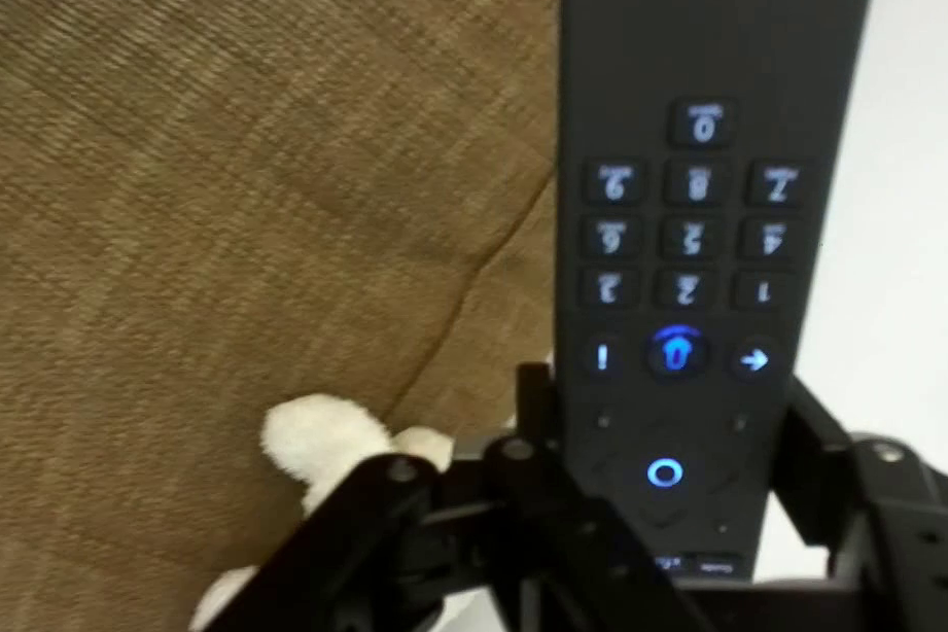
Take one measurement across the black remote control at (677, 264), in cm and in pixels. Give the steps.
Real size ≈ 4.5 cm
Opposite edges: (557, 260), (813, 270)
Size in the image = √((813 - 557)² + (270 - 260)²) = 256 px
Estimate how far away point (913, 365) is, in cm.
39.9
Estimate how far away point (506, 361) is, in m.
0.395
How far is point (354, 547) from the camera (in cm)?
9.8
